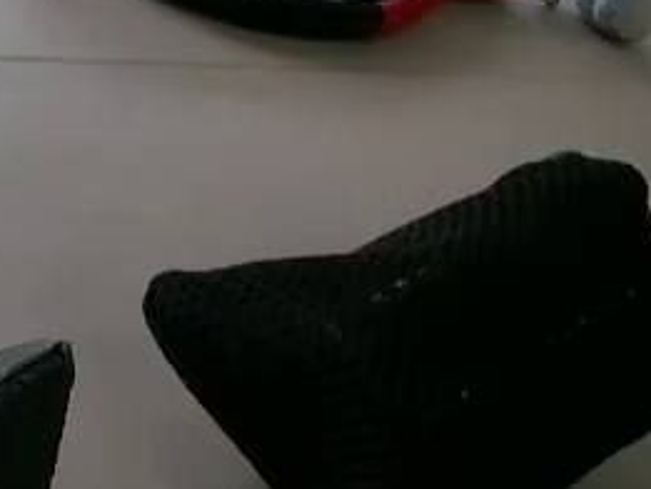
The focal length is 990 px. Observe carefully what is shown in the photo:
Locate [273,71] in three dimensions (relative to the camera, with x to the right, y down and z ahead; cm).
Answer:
(-1.8, -5.9, 34.0)

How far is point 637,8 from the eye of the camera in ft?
1.689

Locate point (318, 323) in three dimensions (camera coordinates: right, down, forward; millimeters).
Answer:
(-2, 15, 179)

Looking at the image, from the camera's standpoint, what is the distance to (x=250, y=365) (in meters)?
0.178

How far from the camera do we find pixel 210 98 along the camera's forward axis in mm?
305

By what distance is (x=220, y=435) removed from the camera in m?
0.185

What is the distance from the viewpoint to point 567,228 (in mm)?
208

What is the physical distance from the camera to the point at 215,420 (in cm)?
18.4

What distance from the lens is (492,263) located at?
197 millimetres

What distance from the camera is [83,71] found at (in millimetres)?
291

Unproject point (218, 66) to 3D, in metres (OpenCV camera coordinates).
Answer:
(-0.036, -0.059, 0.328)

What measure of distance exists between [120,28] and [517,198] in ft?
0.548

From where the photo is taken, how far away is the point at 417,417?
0.177 meters

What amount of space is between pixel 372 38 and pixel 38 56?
0.155m
